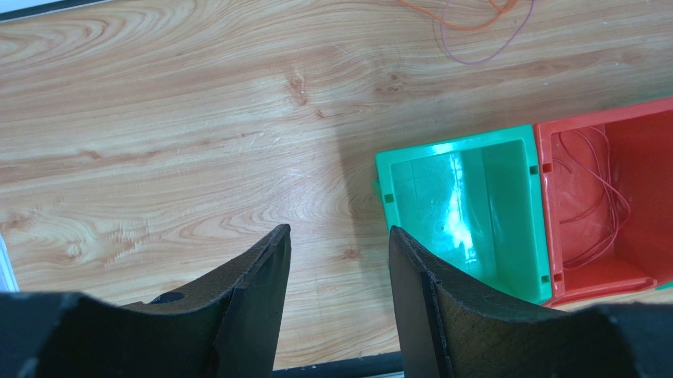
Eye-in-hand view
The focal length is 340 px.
Prompt: Does the green bin @ <458, 205> appear on the right-hand side relative to the gripper?
Response: Yes.

Prompt: Is the green bin @ <458, 205> still farther away than 17 centimeters along the line the tool tip is pointing?
Response: No.

Prompt: left or right for the red bin @ <601, 117>
Response: right

Prompt: How much farther forward along the approach axis is the red bin @ <601, 117> than the fingertips (cm)?
Response: 12.3

